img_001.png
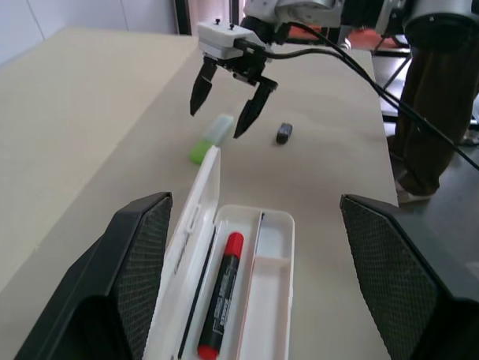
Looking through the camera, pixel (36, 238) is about 330 millimetres away.
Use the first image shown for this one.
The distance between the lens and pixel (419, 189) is 1214 millimetres.
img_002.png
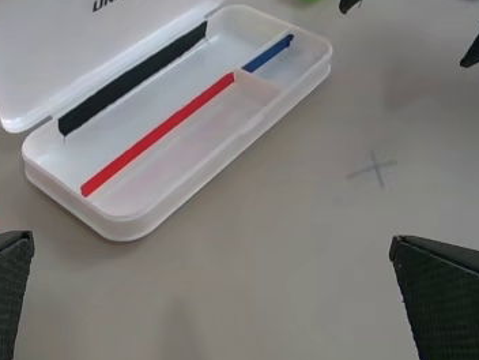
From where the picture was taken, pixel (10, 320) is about 84 millimetres away.
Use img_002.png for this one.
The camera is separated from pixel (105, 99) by 303 millimetres.
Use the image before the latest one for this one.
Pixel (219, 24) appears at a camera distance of 333 millimetres.
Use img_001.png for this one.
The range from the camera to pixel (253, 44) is 325 millimetres.
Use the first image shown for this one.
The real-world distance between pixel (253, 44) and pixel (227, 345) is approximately 287 millimetres.
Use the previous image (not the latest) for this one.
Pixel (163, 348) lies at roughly 217 millimetres from the camera.
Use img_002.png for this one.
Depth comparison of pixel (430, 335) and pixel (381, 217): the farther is pixel (381, 217).
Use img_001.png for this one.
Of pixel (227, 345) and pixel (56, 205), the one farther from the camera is pixel (56, 205).
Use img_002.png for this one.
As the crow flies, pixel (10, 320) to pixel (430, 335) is 70 millimetres.
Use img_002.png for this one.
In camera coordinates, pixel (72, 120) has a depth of 288 millimetres.
